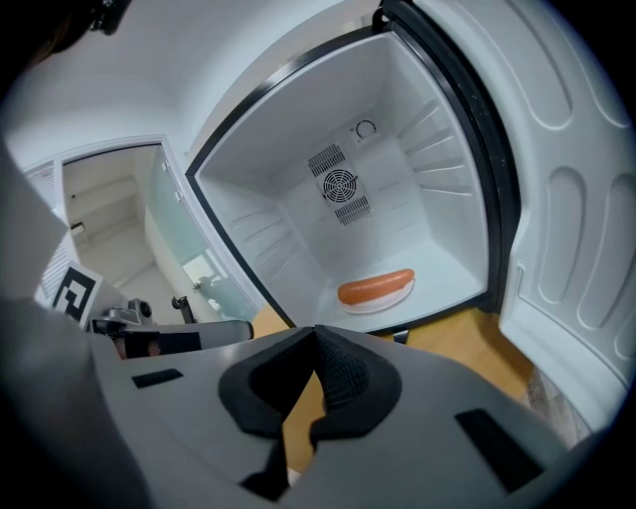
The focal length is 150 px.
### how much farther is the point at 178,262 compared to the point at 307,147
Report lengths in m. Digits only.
1.011

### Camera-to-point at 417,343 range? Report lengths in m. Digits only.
0.221

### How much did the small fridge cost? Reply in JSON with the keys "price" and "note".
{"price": null, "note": "The photo doesn't show what the fridge cost, so I can't tell."}

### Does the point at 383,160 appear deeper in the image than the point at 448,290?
yes

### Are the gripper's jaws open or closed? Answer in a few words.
Slightly open, with a gap between them.

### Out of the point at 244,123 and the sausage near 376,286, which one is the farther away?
sausage near 376,286

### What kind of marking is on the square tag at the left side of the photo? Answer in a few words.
A black and white blocky marker pattern.

